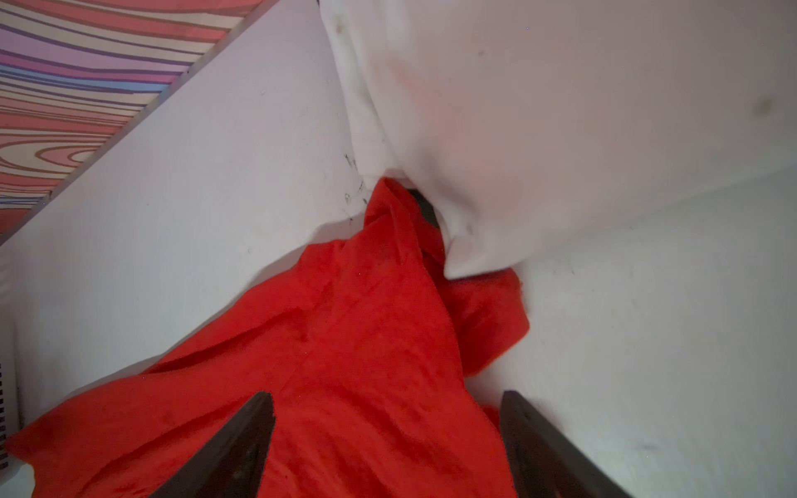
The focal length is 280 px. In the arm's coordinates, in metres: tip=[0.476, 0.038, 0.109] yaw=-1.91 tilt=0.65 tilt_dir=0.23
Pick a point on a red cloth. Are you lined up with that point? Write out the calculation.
Red cloth: pixel (341, 336)
Where the gripper would land if lowered straight down: (432, 344)
Gap right in the picture ≈ -0.065 m
Gap up in the picture ≈ 0.000 m
Picture right, in the arm's axes = (cos(yaw), sin(yaw)) = (cos(-1.91), sin(-1.91)) = (-0.333, -0.943)
Picture up, in the arm's axes = (-sin(yaw), cos(yaw)) = (0.943, -0.333)
Move = gap right × picture right + gap up × picture up = -0.065 × (-0.333, -0.943) + 0.000 × (0.943, -0.333) = (0.022, 0.061) m
New position = tip + move = (0.476, 0.038) + (0.022, 0.061) = (0.498, 0.099) m
Length of the move = √(0.022² + 0.061²) = 0.065 m
Lined up (within 0.02 m)? 0.065 ≥ 0.02, so no
